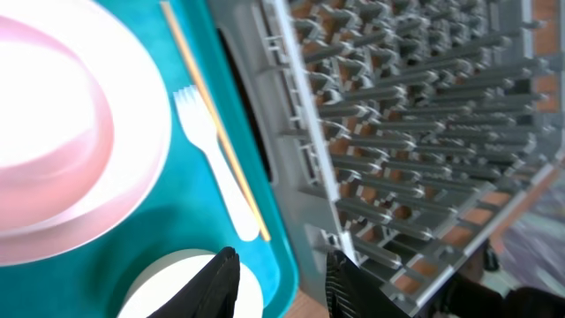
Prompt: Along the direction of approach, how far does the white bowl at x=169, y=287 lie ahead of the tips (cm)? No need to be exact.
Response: The fingertips would draw level with the white bowl at x=169, y=287 after a forward move of 8 cm.

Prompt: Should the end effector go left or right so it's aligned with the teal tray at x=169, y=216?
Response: For alignment with the teal tray at x=169, y=216, the direction of travel is left.

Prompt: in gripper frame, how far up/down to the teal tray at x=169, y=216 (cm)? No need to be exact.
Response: The up/down offset of the teal tray at x=169, y=216 from the tool axis, in the gripper frame, is 9 cm down.

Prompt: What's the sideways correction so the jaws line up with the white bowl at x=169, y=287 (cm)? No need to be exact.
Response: In the left-right direction, the white bowl at x=169, y=287 is displaced from the claw by 9 cm to the left.

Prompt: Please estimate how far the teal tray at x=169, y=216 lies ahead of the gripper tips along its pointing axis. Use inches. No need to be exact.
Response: For the fingertips to be even with the teal tray at x=169, y=216, the arm must advance 5 in.

